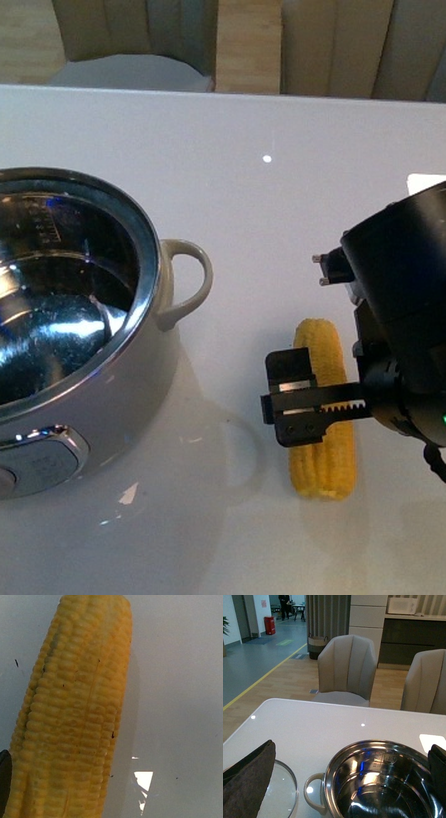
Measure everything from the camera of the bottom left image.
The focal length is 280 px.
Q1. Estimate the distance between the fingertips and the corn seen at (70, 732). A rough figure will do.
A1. The corn seen at (70, 732) sits 29 mm from the gripper's fingertips.

